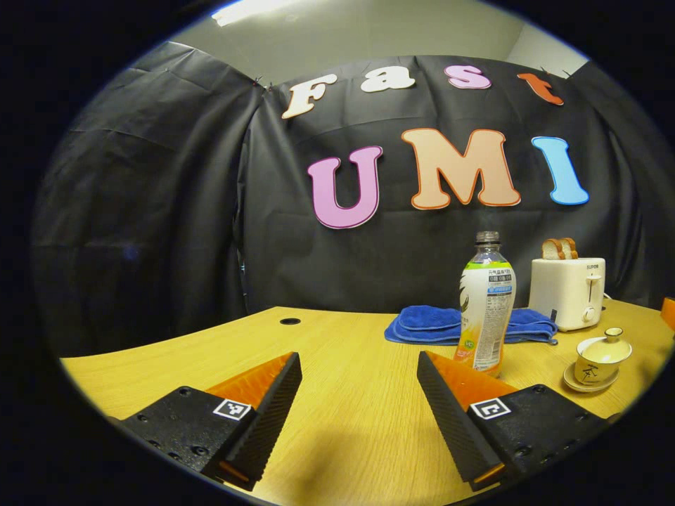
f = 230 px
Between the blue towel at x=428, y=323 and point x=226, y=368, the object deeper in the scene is the blue towel at x=428, y=323.
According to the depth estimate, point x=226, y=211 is 76 cm from the camera.
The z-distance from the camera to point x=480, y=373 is 9 cm.
